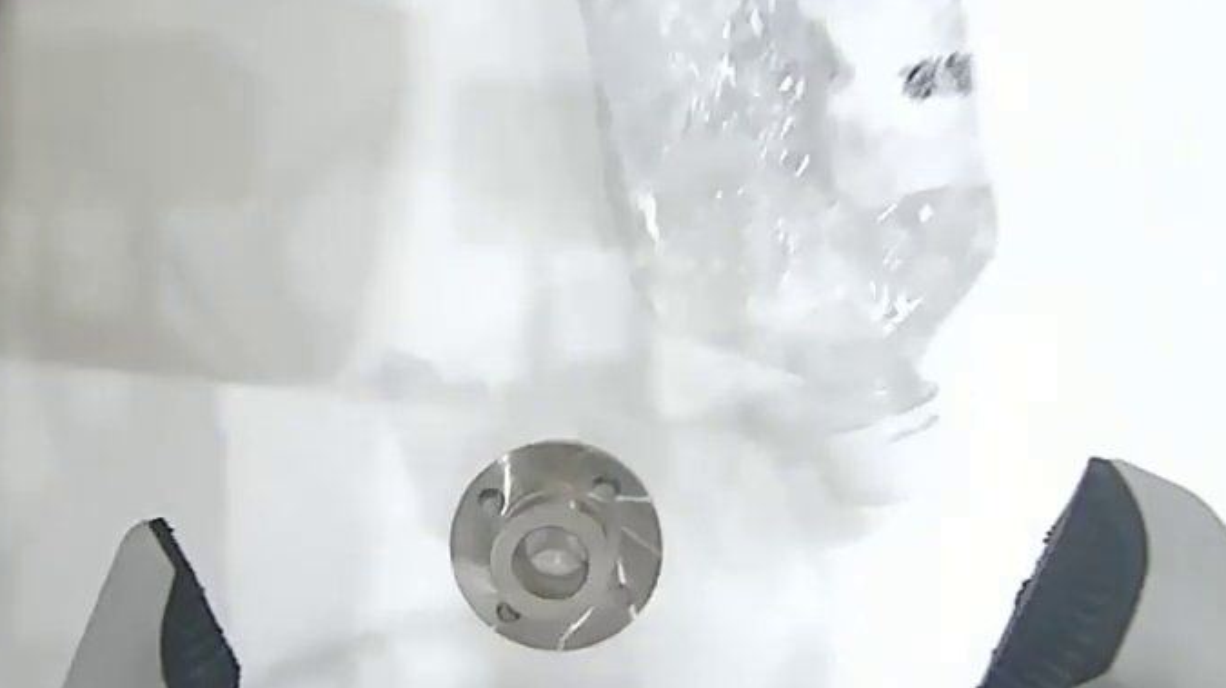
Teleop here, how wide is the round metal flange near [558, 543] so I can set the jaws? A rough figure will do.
6 cm.

